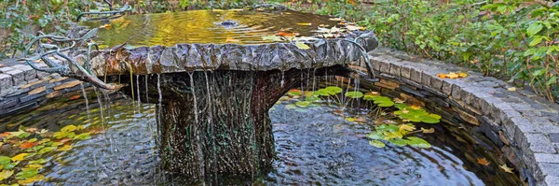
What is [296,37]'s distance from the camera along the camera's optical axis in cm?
263

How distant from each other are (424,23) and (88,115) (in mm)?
3259

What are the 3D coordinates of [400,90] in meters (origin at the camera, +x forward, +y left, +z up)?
(4.58, -1.16, 0.03)

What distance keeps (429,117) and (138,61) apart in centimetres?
262

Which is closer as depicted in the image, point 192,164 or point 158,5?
point 192,164

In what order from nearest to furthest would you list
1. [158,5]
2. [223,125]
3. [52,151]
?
[223,125]
[52,151]
[158,5]

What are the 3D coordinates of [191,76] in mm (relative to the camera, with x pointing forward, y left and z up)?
(2500, 461, 88)

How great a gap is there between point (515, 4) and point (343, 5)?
265 cm

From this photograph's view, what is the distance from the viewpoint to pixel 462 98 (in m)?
3.74

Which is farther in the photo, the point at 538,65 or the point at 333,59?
the point at 538,65

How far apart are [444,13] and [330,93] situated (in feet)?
4.43

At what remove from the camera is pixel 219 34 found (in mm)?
2902

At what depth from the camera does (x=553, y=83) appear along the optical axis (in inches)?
142

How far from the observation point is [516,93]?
11.6 ft

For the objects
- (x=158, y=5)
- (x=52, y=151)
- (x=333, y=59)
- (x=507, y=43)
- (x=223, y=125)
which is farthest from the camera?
(x=158, y=5)

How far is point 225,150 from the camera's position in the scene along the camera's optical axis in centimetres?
301

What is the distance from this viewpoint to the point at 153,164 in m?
3.26

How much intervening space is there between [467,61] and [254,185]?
2.59 metres

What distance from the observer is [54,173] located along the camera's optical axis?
3123 mm

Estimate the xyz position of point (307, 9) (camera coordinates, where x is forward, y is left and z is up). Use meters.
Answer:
(6.36, -0.38, 1.10)

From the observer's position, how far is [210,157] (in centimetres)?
302

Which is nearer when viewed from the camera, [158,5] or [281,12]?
[281,12]

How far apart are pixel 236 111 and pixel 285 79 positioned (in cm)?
36
